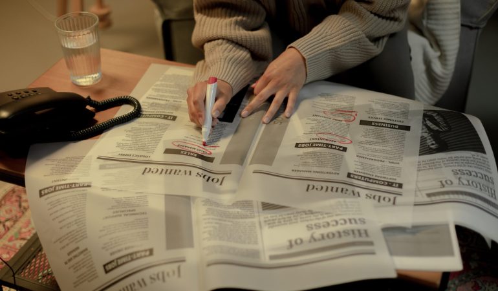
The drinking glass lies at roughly 1.30 m from the camera.
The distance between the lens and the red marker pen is 1.23 m.
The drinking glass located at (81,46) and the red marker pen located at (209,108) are 0.27 m apart.
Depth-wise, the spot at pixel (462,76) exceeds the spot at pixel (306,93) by 0.44 m.
